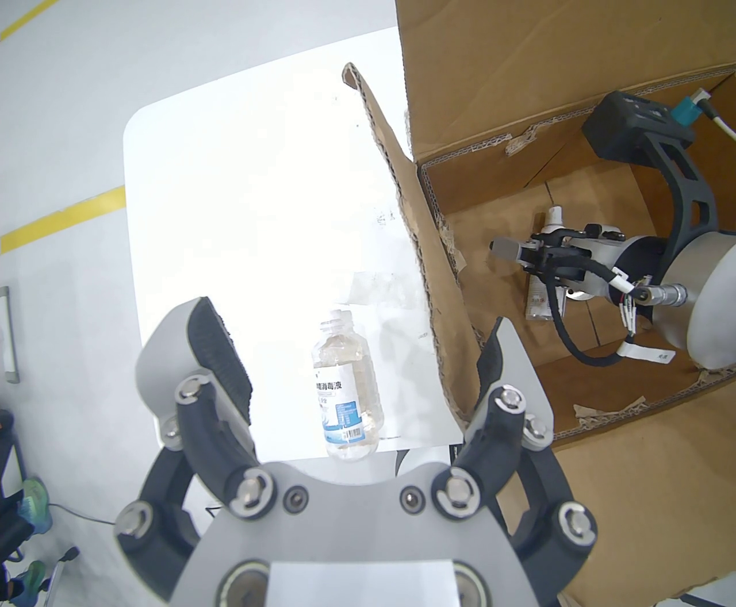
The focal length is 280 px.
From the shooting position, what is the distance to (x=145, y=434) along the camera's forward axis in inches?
42.91

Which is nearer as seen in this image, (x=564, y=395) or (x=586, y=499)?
(x=586, y=499)

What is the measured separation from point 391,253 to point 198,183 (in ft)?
1.041

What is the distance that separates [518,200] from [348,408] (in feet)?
1.111

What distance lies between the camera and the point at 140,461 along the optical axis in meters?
1.091

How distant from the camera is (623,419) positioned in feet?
0.630

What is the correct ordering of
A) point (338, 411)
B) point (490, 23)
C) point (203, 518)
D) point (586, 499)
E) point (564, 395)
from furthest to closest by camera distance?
point (203, 518), point (338, 411), point (564, 395), point (586, 499), point (490, 23)

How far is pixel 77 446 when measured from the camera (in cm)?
113.2

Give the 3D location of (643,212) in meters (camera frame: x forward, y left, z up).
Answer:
(0.326, -0.367, 0.120)

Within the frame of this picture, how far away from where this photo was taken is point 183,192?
0.415 metres

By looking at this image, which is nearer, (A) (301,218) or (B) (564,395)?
(B) (564,395)

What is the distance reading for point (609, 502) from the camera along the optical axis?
6.85 inches

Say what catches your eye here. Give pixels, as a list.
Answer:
- clear bottle [345, 390]

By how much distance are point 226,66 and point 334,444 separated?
1.466 metres

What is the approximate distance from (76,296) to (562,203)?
1.725 m

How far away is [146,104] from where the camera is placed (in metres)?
1.115

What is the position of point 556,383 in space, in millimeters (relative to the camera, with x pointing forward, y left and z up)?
(281, -209, -82)

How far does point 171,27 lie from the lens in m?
1.104
